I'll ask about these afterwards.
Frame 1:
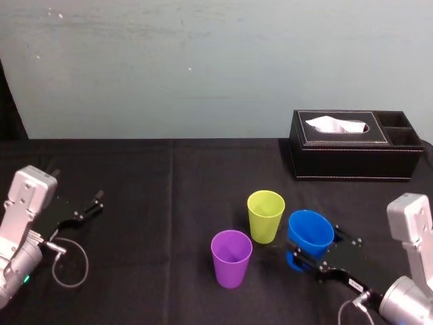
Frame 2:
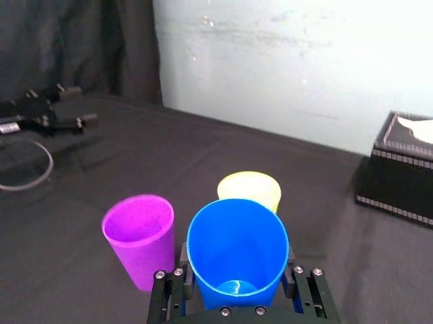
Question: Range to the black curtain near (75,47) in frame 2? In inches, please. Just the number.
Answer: 30.6

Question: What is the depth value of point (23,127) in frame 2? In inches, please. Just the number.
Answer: 14.5

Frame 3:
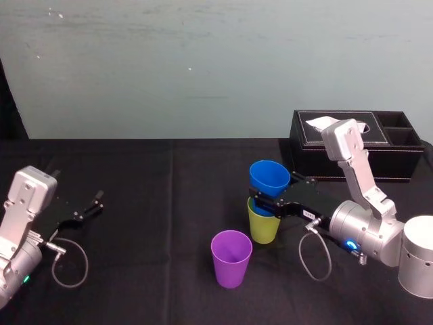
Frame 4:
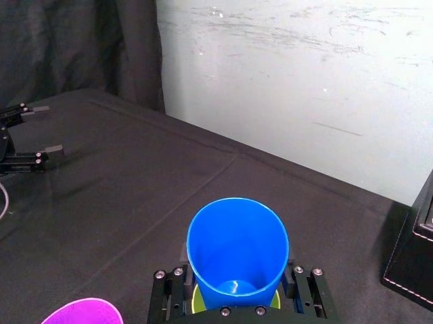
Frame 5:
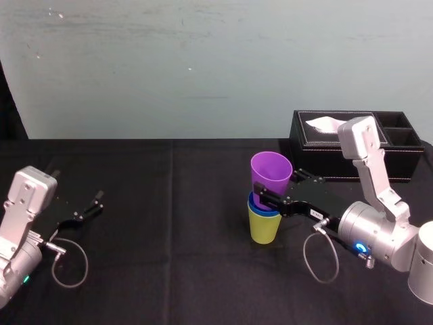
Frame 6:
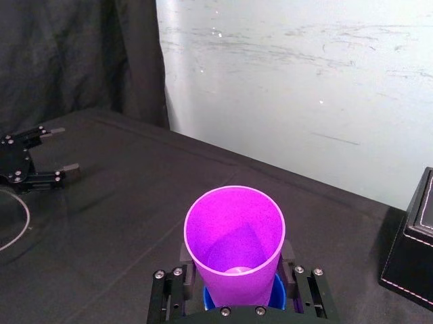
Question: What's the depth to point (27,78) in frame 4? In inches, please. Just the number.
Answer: 26.8

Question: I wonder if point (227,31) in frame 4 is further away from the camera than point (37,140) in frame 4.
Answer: yes

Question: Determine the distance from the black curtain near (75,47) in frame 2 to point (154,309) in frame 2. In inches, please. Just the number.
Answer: 34.0

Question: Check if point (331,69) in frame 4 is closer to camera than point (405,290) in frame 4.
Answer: no

